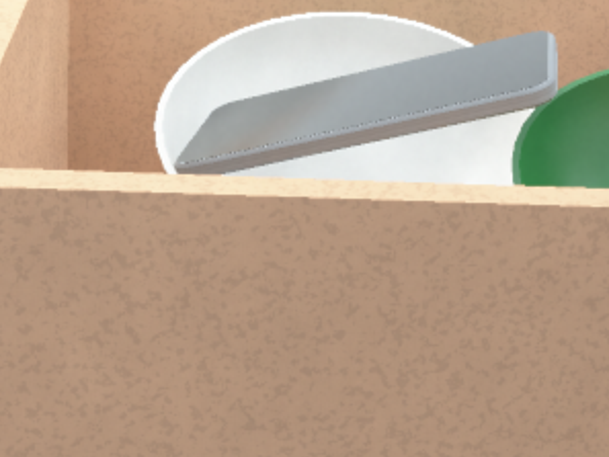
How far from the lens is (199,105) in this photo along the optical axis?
56.3 cm

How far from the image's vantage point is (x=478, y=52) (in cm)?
51.2

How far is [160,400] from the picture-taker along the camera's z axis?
0.36m

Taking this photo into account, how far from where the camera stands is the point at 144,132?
2.411ft

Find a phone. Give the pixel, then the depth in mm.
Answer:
(376, 105), 487 mm

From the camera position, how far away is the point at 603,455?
386 millimetres

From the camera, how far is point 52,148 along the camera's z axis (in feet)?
2.07
